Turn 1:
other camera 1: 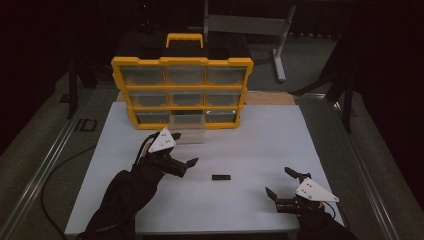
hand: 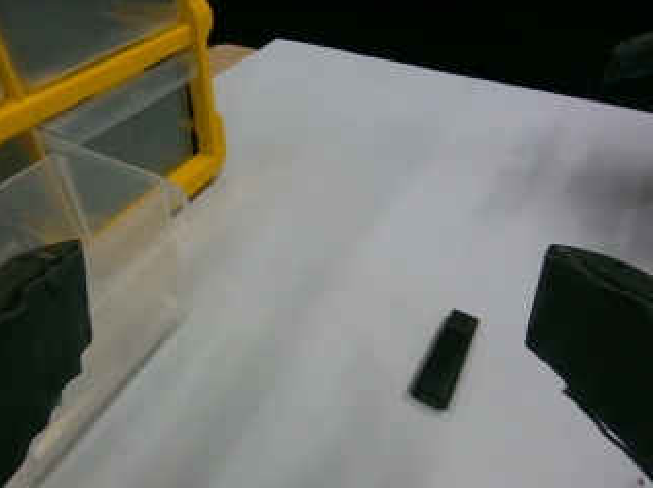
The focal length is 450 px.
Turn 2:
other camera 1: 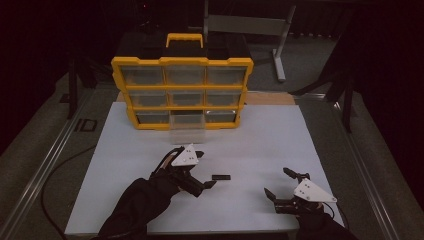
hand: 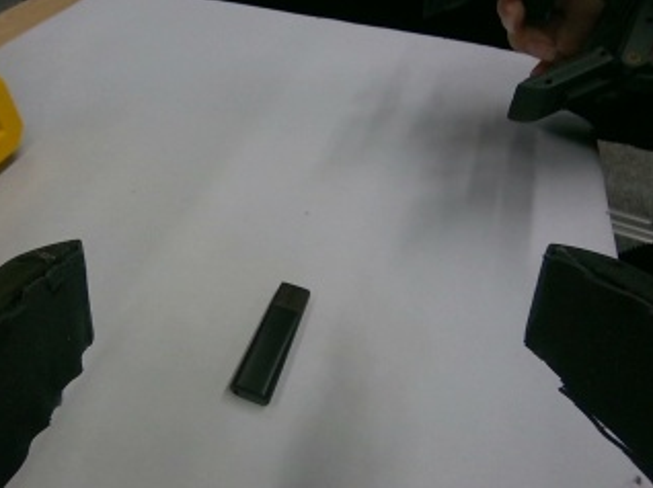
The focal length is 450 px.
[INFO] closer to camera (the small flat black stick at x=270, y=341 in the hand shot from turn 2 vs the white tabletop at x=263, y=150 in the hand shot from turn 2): small flat black stick
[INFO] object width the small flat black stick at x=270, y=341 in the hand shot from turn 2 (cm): 1.7
